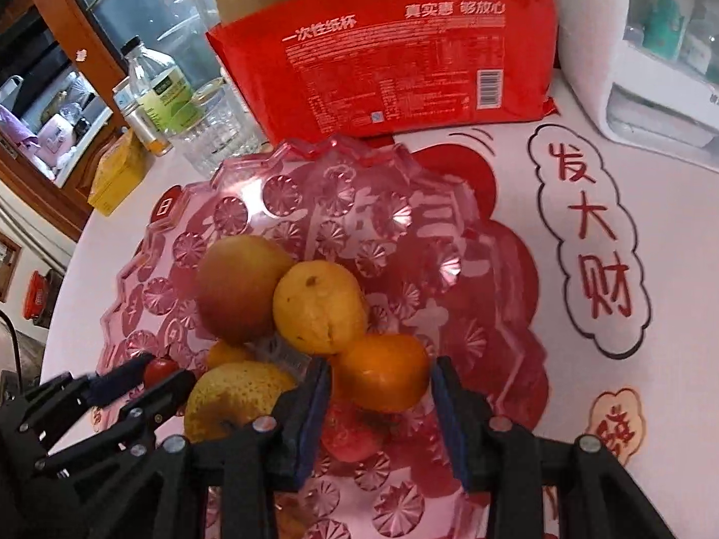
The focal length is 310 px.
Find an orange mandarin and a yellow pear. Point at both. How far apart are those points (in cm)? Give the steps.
Orange mandarin: pixel (381, 371), depth ≈ 13.2 cm
Yellow pear: pixel (318, 305), depth ≈ 15.2 cm
Difference in the image plane ≈ 4.2 cm
Depth difference = 15.2 - 13.2 = 2.0 cm
Straight-line distance = √(difference in the image plane² + depth difference²) = √(4.2² + 2.0²) = 4.7 cm
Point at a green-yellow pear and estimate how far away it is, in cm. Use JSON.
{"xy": [231, 396], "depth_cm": 12.7}
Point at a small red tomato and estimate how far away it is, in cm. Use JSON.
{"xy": [160, 371], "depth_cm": 14.4}
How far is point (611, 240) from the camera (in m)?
0.186
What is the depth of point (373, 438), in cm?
13.8
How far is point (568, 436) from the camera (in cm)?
14.4
